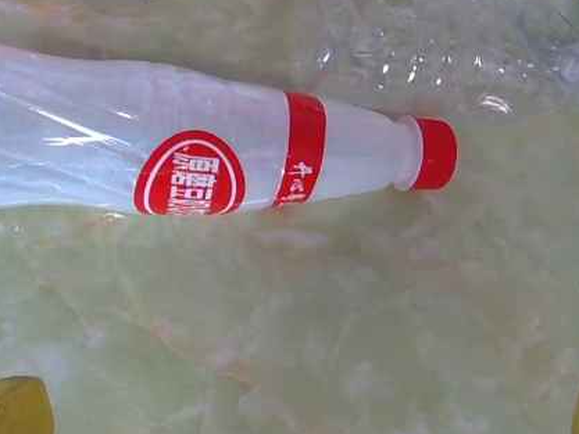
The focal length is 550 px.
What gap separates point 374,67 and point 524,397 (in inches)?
5.86

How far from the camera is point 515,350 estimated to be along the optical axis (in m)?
0.230

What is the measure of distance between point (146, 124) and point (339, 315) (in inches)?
4.23

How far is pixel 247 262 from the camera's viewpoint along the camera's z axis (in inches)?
8.78

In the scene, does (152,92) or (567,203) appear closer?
(152,92)

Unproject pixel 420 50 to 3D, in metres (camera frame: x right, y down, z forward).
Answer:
(0.051, -0.065, 0.209)

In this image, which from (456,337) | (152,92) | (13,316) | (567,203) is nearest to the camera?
(152,92)

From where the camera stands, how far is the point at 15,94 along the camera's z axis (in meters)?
0.168

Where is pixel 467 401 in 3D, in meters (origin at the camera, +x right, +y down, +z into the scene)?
(0.072, 0.075, 0.221)

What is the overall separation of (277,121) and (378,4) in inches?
2.47

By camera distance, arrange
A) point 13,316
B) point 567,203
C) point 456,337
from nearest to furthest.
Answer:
point 13,316 < point 456,337 < point 567,203

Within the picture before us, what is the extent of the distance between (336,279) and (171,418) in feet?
0.271

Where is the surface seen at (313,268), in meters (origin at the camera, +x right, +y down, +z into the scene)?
(0.010, 0.021, 0.226)

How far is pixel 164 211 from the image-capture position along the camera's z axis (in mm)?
191

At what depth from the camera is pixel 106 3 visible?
233 millimetres

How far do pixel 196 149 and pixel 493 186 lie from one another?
5.63 inches

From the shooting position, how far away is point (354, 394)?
21.5 centimetres

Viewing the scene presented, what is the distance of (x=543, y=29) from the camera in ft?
0.745

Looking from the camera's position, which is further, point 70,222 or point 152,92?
point 70,222

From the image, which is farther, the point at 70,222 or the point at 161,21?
the point at 161,21

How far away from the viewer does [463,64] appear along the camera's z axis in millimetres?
213

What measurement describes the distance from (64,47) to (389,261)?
167 millimetres

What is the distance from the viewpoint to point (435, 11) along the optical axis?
0.688ft
